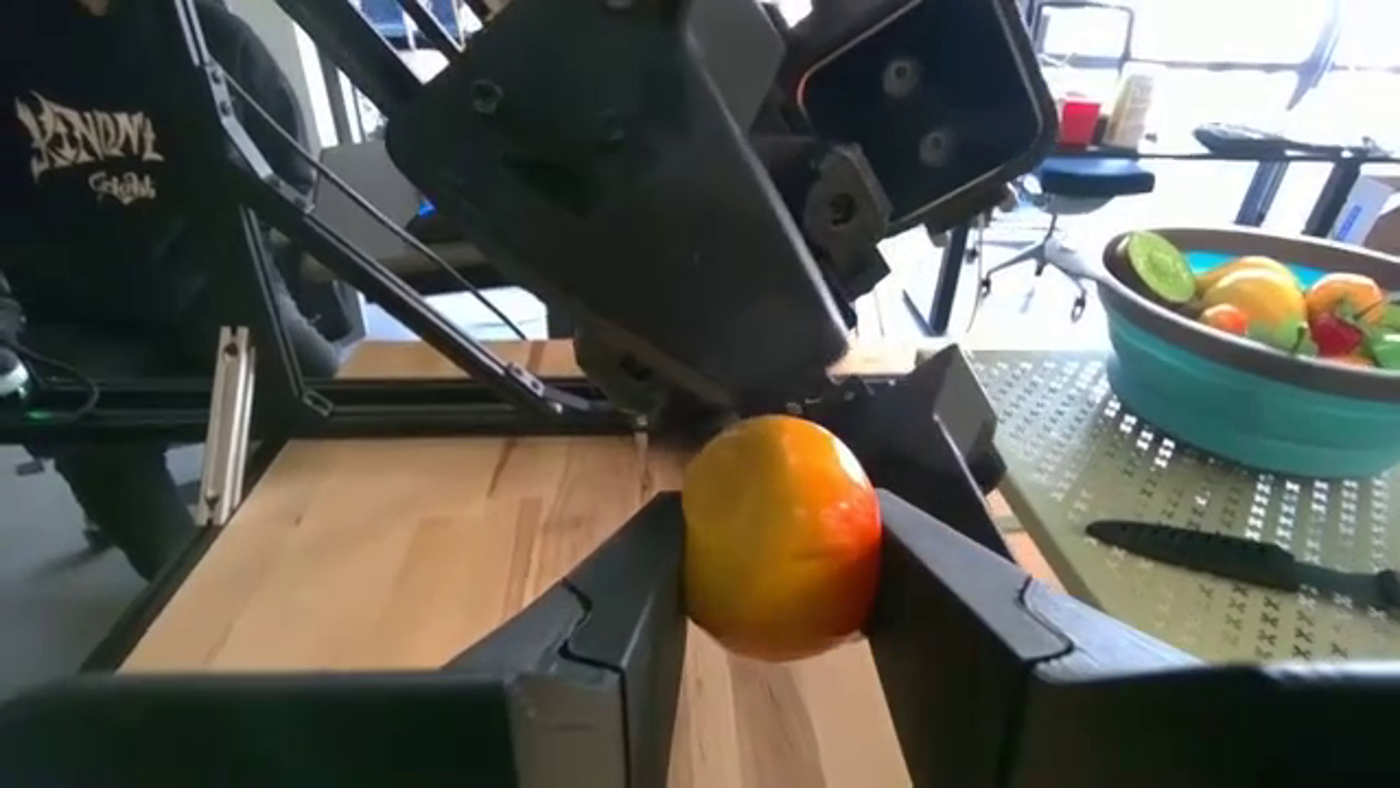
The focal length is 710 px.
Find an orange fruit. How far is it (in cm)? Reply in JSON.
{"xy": [784, 539], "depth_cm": 8.1}
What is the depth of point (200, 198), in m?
0.494
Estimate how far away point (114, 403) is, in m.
0.613
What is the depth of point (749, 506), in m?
0.084
